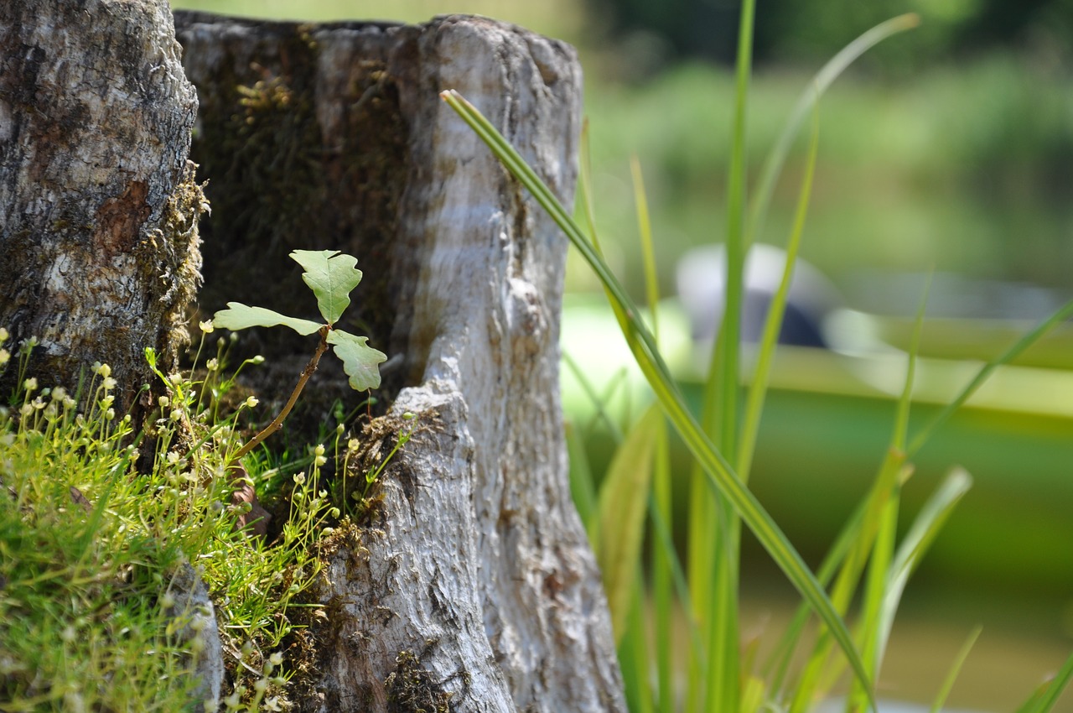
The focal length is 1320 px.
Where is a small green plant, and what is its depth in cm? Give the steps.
Position in the image: (330, 306)
Edges: (236, 460), (339, 252)
Size in the image = √((339 - 236)² + (460 - 252)²) = 232 px
True size ≈ 8.4 cm
Distance from the camera = focal length · true size / size in the image = 1320 · 8.4 / 232 = 47.8 cm
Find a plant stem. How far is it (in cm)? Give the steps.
Position in the image: (290, 401)
Edges: (236, 462), (330, 328)
Size in the image = √((330 - 236)² + (462 - 328)²) = 164 px
True size ≈ 6.1 cm
Distance from the camera = focal length · true size / size in the image = 1320 · 6.1 / 164 = 49.1 cm
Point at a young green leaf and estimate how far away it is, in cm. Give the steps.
Position in the image: (260, 319)
Edges: (213, 314), (322, 325)
Size in the image = √((322 - 213)² + (325 - 314)²) = 110 px
True size ≈ 3.8 cm
Distance from the camera = focal length · true size / size in the image = 1320 · 3.8 / 110 = 45.6 cm
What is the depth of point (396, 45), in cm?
68.4
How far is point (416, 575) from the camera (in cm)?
52.4
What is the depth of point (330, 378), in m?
0.644
